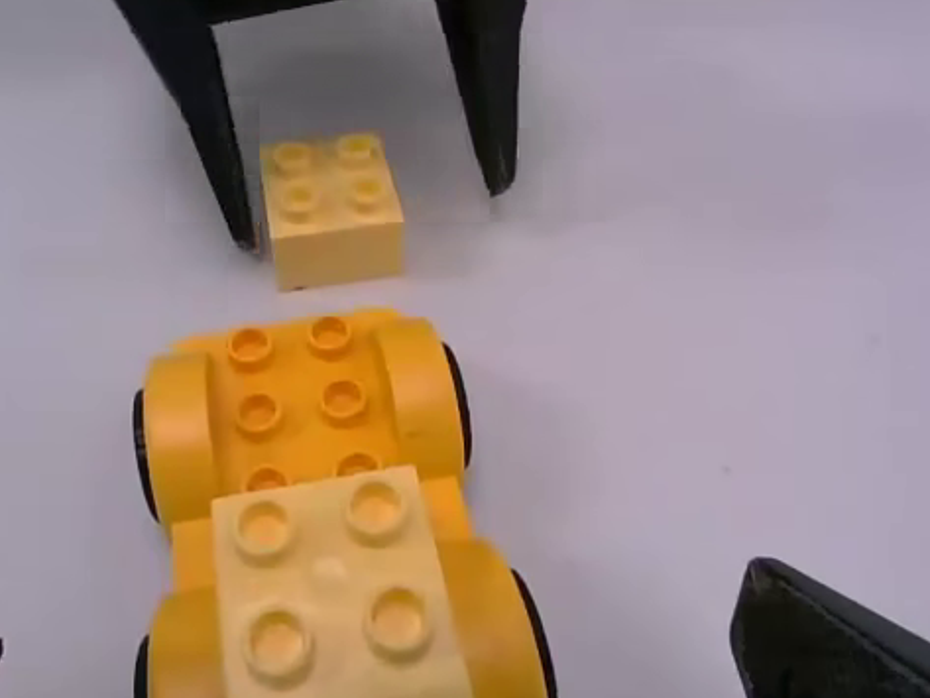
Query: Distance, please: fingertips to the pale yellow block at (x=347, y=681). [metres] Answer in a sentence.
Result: The pale yellow block at (x=347, y=681) is located 0.011 m from the end effector's fingertips.
